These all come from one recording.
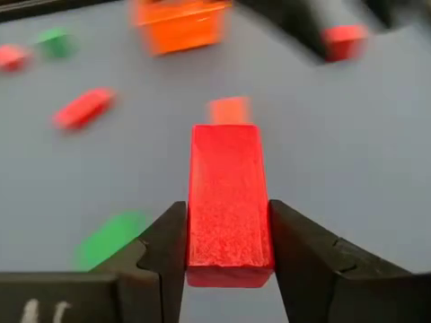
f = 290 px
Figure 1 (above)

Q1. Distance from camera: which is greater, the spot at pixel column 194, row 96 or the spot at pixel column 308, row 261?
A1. the spot at pixel column 194, row 96

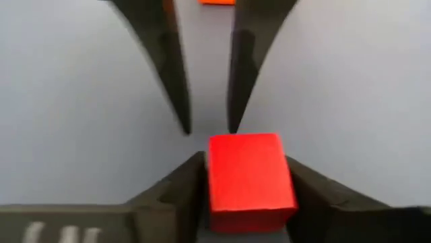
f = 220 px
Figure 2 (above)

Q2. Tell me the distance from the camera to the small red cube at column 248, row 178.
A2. 78 millimetres

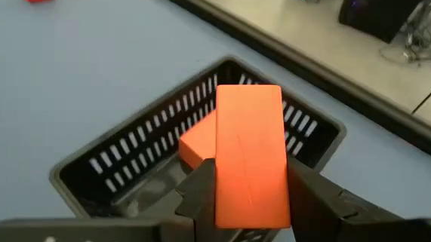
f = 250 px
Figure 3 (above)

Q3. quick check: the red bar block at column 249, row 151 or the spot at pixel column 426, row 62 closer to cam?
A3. the red bar block at column 249, row 151

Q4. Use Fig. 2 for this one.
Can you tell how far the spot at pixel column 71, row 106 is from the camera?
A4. 136 millimetres

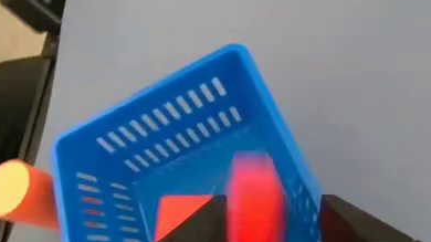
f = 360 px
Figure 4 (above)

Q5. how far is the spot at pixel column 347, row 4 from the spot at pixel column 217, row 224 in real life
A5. 210 millimetres

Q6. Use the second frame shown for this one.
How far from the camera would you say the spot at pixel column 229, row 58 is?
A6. 170 millimetres

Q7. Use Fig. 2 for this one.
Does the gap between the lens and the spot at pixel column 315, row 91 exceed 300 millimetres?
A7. no

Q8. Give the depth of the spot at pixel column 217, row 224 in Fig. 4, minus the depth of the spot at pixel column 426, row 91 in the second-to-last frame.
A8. -1540 millimetres

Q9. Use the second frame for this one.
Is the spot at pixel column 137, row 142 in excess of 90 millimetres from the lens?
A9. yes

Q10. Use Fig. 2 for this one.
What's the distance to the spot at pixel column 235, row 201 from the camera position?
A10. 74 millimetres

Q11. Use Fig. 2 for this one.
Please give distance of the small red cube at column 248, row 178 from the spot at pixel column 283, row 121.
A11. 65 millimetres

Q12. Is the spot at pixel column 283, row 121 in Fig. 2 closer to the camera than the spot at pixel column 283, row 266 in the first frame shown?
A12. no

